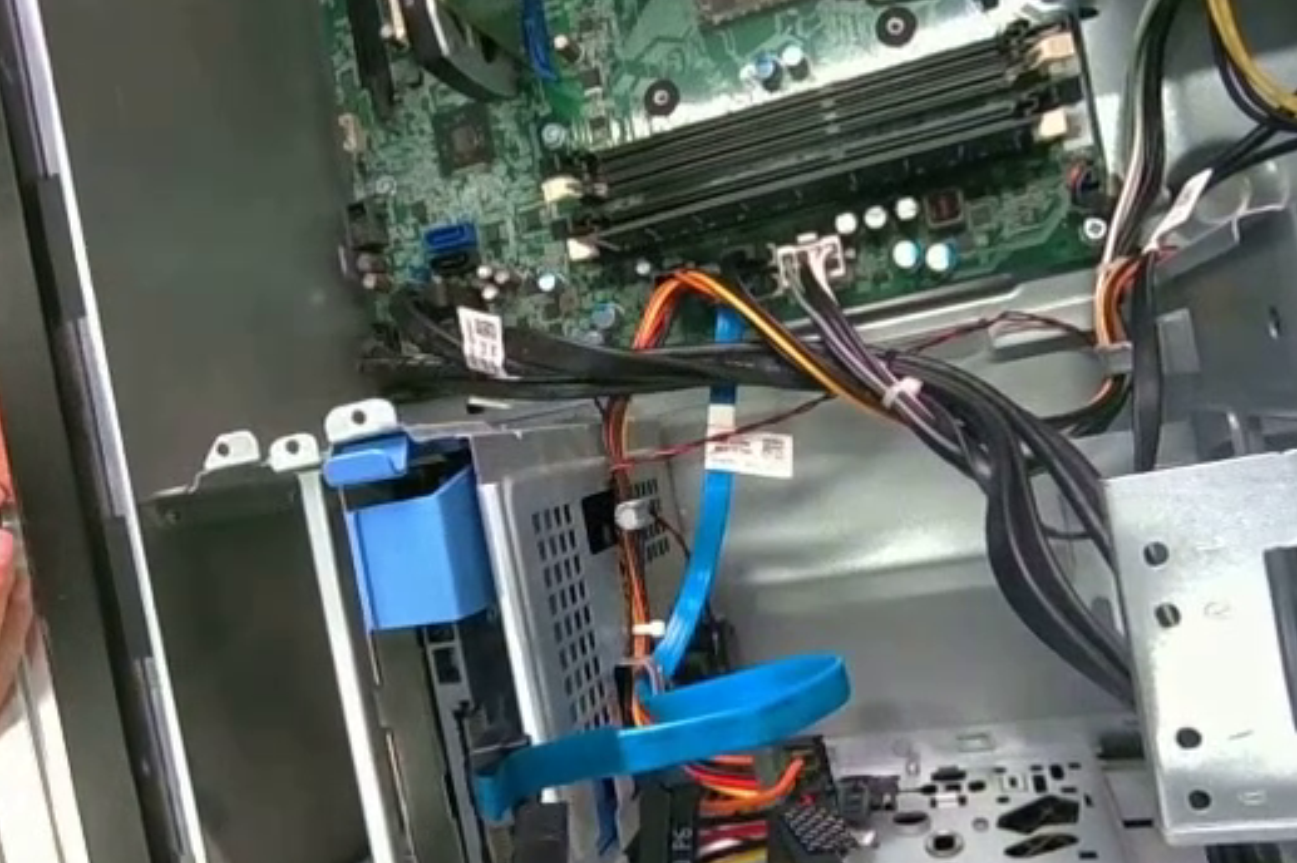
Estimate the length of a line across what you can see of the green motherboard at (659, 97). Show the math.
True size: about 24.9 cm
Endpoints: (339, 97), (1082, 97)
Size in pixels = 1082 - 339 = 743 px
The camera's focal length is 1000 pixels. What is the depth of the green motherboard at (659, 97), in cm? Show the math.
Distance from the camera = focal length * true size / size in pixels = 1000 * 24.9 / 743 = 33.5 cm
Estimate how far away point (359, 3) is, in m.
0.353
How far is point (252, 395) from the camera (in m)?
0.283
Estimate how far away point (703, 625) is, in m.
0.312
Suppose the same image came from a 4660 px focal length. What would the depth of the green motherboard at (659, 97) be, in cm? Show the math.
Distance from the camera = focal length * true size / size in pixels = 4660 * 24.9 / 743 = 156.2 cm
